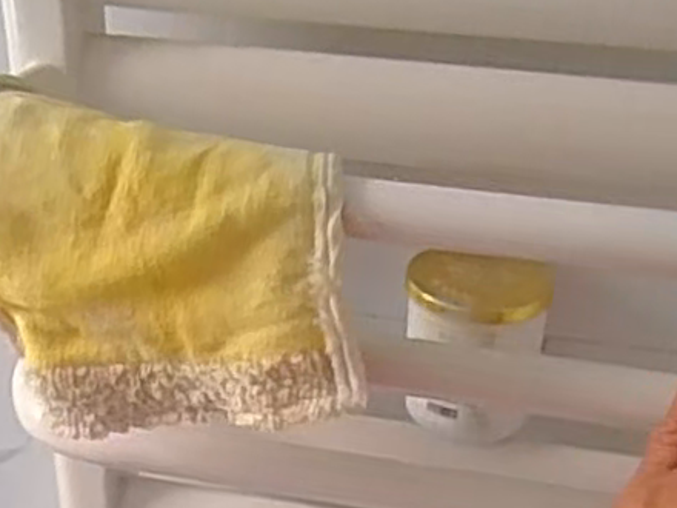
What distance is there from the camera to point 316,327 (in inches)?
14.03

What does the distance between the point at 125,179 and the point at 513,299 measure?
0.22 m

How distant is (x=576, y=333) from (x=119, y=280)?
0.961ft

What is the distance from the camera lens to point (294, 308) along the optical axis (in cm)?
35.7

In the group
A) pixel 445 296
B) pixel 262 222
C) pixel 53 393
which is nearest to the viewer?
pixel 262 222

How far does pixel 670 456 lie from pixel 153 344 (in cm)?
18.4

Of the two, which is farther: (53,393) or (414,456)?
(414,456)

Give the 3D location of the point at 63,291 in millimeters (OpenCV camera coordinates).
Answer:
(-98, 14, 376)

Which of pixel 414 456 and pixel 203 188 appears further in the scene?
pixel 414 456

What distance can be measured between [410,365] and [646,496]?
251 mm

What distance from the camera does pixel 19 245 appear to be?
0.38 meters

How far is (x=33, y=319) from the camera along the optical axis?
393 mm

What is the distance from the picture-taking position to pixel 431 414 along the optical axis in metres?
0.53

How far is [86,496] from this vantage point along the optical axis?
1.979 feet

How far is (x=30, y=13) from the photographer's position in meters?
0.49

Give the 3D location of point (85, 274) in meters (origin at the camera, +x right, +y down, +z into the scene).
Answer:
(-0.090, 0.007, 0.373)

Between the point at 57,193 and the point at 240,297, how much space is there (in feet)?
0.25

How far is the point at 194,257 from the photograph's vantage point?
1.186 ft

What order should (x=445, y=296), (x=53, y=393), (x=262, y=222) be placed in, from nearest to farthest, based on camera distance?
(x=262, y=222) → (x=53, y=393) → (x=445, y=296)

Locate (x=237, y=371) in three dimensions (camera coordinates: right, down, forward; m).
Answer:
(-0.036, 0.042, 0.369)

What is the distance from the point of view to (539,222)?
14.13 inches

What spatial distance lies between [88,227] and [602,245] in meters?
0.18

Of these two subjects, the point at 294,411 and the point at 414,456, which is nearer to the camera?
the point at 294,411
